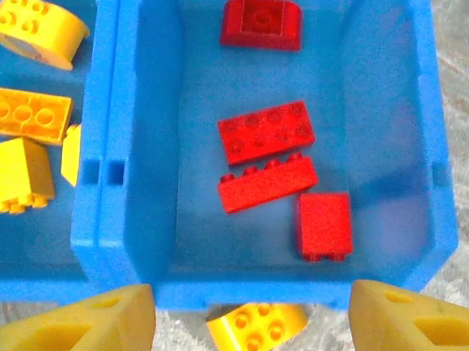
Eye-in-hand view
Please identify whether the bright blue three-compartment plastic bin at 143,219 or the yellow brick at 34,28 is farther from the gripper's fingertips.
The yellow brick.
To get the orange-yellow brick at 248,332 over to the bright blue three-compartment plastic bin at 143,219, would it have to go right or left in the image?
Left.
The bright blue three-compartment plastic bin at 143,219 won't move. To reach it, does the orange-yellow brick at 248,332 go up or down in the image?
Up.
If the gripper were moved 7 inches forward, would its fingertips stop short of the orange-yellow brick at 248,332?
No.
